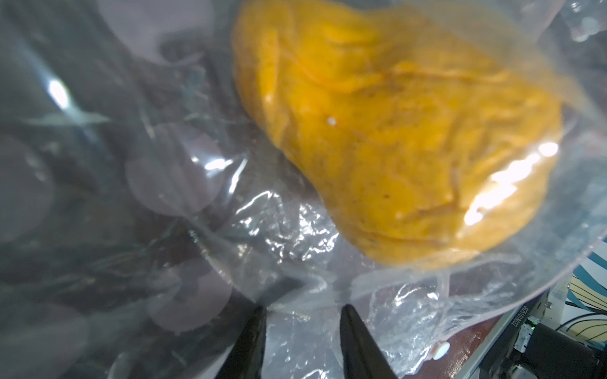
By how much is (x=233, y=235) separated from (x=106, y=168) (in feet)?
0.14

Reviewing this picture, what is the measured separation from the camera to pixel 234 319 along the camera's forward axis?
93mm

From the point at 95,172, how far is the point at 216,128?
1.30 inches

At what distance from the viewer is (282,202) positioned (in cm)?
9.2

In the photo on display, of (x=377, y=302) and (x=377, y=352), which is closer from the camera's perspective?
(x=377, y=352)

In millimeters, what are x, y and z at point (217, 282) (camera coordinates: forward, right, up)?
(85, -32, -32)

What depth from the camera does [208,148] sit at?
7.3cm

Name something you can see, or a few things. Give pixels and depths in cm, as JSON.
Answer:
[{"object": "orange-yellow pear", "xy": [384, 122], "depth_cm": 4.8}]

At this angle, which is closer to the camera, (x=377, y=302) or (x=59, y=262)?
(x=59, y=262)

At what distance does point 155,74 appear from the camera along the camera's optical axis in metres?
0.06

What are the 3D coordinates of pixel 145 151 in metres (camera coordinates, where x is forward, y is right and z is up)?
(0.065, -0.045, 0.010)

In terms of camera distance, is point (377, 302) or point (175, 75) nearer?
point (175, 75)

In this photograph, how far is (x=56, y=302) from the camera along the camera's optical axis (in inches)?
2.46

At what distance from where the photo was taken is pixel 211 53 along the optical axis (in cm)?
6.8

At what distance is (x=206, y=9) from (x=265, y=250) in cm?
7.8

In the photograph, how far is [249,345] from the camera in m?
0.07

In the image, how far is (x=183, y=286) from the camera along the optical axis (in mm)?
79

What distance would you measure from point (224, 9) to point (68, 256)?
7.8cm
